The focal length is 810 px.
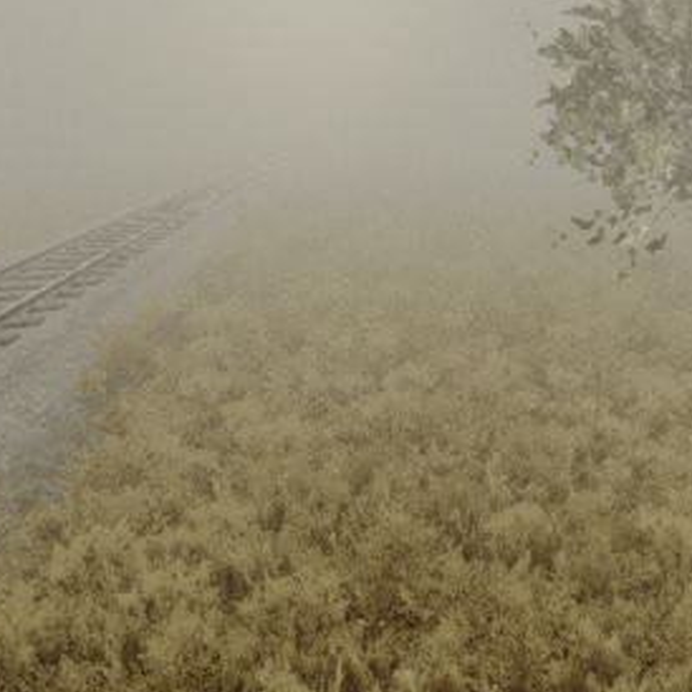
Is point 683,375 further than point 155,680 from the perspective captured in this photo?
Yes

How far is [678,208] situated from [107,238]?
18493mm

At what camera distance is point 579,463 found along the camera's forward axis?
813cm

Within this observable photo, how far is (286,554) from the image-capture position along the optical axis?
6.74 metres

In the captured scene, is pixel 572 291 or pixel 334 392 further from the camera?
pixel 572 291

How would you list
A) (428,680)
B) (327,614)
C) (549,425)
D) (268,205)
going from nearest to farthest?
(428,680), (327,614), (549,425), (268,205)

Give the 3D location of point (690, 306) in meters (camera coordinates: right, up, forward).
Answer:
(5.68, 0.64, 12.38)

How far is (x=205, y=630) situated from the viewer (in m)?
5.29

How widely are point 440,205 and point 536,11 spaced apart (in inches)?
1215

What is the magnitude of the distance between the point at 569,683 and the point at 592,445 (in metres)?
3.50

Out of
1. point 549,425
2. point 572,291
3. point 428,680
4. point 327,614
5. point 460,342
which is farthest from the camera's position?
point 572,291

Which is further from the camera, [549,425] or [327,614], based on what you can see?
[549,425]

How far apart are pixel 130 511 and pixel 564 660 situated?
391 centimetres

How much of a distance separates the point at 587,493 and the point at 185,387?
524cm

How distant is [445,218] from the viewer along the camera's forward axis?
26.7 meters

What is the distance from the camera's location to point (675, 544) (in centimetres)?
559

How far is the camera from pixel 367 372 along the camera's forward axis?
36.5 ft

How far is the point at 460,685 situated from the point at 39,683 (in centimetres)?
252

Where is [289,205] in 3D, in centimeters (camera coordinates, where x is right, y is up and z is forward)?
(-183, 542, 3199)

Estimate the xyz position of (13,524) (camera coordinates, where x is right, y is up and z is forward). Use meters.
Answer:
(-2.58, -1.43, 7.50)

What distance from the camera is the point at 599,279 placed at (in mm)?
16242
